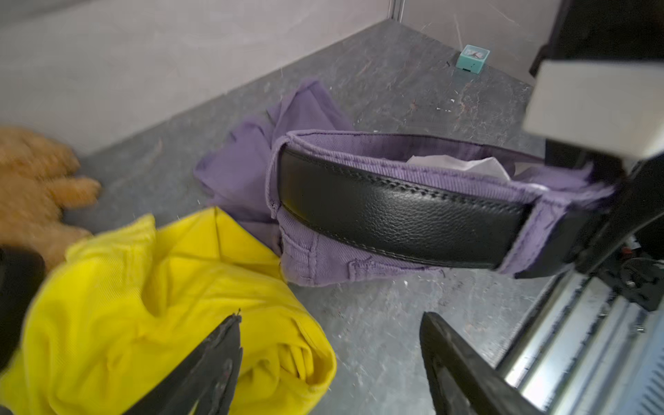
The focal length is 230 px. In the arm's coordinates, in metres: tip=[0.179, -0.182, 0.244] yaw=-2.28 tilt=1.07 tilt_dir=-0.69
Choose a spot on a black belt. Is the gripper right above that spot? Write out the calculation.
Black belt: at (395, 215)
Where the gripper would land: (340, 355)
Error right in the image ≈ 0.030 m
Error up in the image ≈ 0.040 m
Image right, in the arm's axes = (cos(yaw), sin(yaw)) = (cos(-2.28), sin(-2.28)) = (-0.651, -0.759)
Image up, in the arm's axes = (-sin(yaw), cos(yaw)) = (0.759, -0.651)
Move = error right · image right + error up · image up = 0.030 · (-0.651, -0.759) + 0.040 · (0.759, -0.651) = (0.011, -0.049) m
New position = tip + move = (0.179, -0.182) + (0.011, -0.049) = (0.190, -0.231) m
Length of the move = √(0.011² + (-0.049)²) = 0.050 m
Lined up (within 0.02 m)? 0.050 ≥ 0.02, so no
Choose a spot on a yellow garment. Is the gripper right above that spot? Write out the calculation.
Yellow garment: at (162, 305)
Where the gripper would land: (340, 355)
Error right in the image ≈ -0.203 m
Error up in the image ≈ 0.043 m
Image right, in the arm's axes = (cos(yaw), sin(yaw)) = (cos(-2.28), sin(-2.28)) = (-0.651, -0.759)
Image up, in the arm's axes = (-sin(yaw), cos(yaw)) = (0.759, -0.651)
Move = error right · image right + error up · image up = -0.203 · (-0.651, -0.759) + 0.043 · (0.759, -0.651) = (0.165, 0.126) m
New position = tip + move = (0.179, -0.182) + (0.165, 0.126) = (0.344, -0.056) m
Length of the move = √(0.165² + 0.126²) = 0.208 m
Lined up (within 0.02 m)? 0.208 ≥ 0.02, so no
